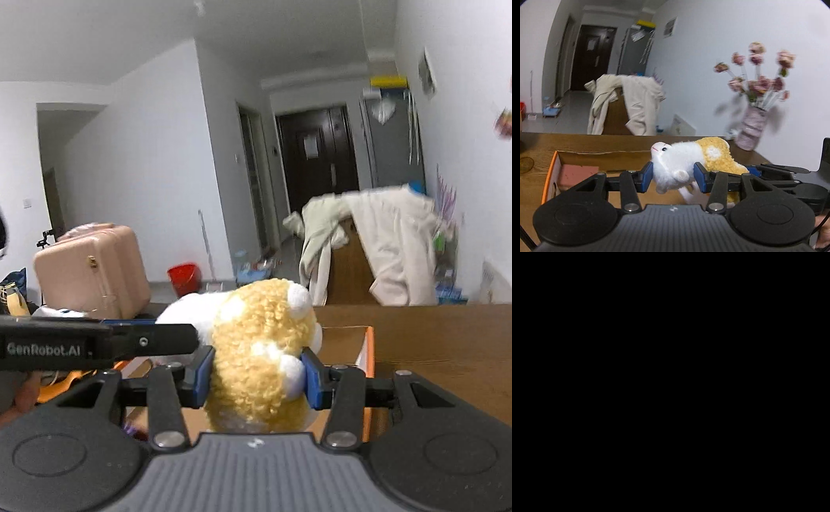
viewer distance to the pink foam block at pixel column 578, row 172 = 0.27 meters
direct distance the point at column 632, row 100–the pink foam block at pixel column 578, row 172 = 0.80 meters
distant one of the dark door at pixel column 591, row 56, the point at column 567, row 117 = the dark door at pixel column 591, row 56
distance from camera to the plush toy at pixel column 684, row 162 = 0.15 meters
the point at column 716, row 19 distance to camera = 1.00 meters
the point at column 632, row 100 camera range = 1.00 meters
